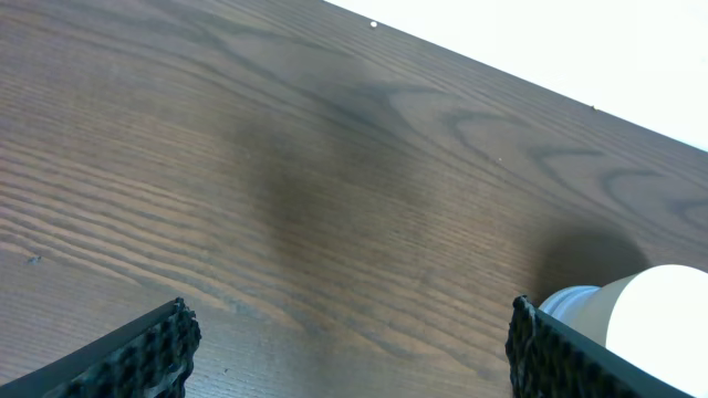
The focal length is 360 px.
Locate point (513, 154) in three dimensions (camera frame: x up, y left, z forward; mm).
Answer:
(51, -178, 406)

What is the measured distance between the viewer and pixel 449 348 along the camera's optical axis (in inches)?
12.53

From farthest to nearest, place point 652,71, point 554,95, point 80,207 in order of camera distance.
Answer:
point 554,95 > point 652,71 > point 80,207

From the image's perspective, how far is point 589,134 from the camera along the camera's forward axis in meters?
0.444

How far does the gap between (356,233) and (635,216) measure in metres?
0.338

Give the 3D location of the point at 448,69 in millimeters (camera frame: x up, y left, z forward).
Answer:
(155, -109, 425)

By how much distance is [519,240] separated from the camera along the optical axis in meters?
0.371

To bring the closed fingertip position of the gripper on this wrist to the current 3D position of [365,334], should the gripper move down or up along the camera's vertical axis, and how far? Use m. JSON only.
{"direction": "down", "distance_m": 0.081}

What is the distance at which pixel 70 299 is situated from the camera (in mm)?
266

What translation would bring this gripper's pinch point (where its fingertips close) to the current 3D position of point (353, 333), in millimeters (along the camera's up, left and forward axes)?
(-80, 2, 209)

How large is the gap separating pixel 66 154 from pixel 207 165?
112 mm

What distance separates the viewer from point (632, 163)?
44.4 centimetres

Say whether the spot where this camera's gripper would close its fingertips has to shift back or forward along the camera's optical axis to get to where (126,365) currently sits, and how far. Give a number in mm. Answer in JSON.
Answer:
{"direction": "back", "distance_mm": 22}

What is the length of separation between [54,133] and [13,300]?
0.136 meters

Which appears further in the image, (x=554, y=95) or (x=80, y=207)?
(x=554, y=95)

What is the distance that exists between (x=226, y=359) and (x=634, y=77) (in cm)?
51.0

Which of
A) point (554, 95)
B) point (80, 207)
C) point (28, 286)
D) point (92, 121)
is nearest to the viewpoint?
point (28, 286)

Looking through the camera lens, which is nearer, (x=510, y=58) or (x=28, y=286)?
(x=28, y=286)

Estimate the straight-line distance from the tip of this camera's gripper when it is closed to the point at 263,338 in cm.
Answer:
21.9

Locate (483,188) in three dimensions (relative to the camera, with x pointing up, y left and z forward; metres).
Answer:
(0.012, -0.135, 0.382)

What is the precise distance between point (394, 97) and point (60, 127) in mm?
312

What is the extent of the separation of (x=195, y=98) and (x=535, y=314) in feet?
1.123

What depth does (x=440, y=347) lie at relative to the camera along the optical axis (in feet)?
1.040

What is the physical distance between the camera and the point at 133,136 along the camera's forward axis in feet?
1.034

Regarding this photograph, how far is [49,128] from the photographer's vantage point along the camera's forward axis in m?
0.301

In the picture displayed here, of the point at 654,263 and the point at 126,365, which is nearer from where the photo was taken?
the point at 126,365

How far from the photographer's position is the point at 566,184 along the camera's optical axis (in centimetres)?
41.0
